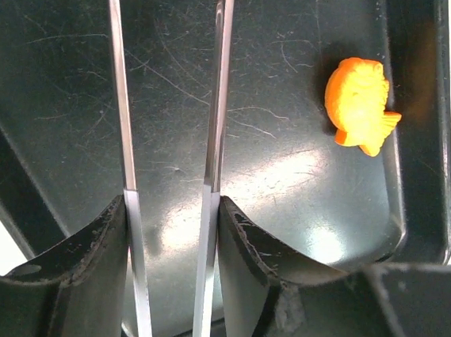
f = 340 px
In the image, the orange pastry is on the right.
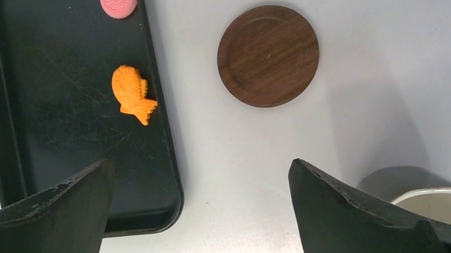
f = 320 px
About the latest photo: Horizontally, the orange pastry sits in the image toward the left.
